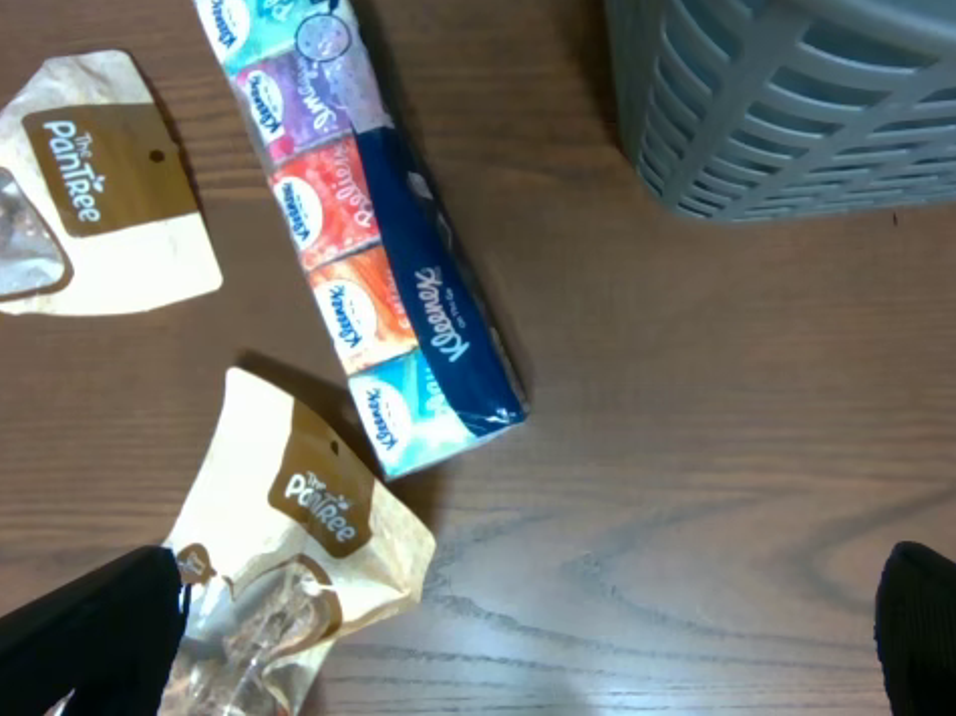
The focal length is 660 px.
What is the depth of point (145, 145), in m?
0.362
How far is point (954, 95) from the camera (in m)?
0.148
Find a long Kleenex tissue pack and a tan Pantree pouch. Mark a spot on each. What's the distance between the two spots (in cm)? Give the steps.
Long Kleenex tissue pack: at (395, 292), depth: about 30.6 cm
Tan Pantree pouch: at (300, 546), depth: about 33.2 cm
Offset across the image: about 13.7 cm
Depth offset = 33.2 - 30.6 = 2.6 cm
Total distance = sqrt(offset across the image^2 + depth offset^2) = sqrt(13.7^2 + 2.6^2) = 13.9 cm
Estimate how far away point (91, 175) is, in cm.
34.7
